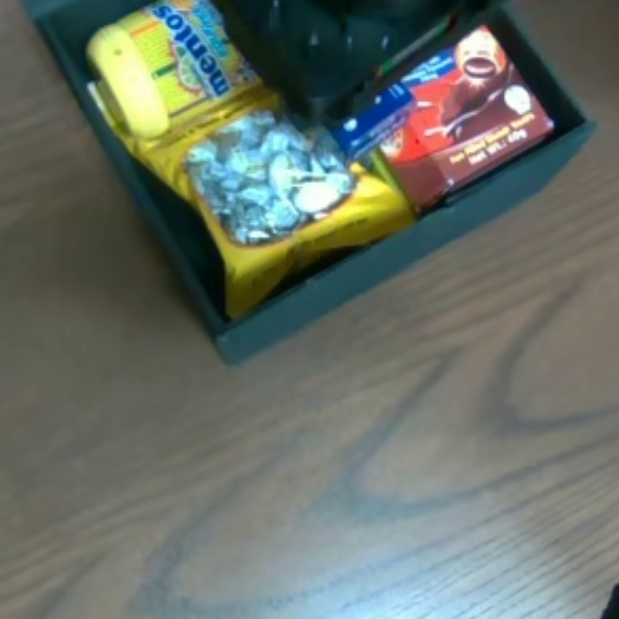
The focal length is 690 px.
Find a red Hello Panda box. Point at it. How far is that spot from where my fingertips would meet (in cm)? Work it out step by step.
Where the fingertips would meet: pixel (268, 618), depth ~ 9.5 cm
Red Hello Panda box: pixel (478, 119), depth ~ 31.3 cm
Forward = object depth - fingertip depth = 31.3 - 9.5 = 21.8 cm
Right of the fingertips ~ 9.3 cm
Down from the fingertips ~ -15.0 cm
Total distance = sqrt(forward**2 + right**2 + down**2) = sqrt(21.8**2 + 9.3**2 + (-15.0)**2) = 28.0 cm
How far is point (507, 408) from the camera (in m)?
0.371
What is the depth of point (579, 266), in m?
0.383
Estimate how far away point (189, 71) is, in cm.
33.7
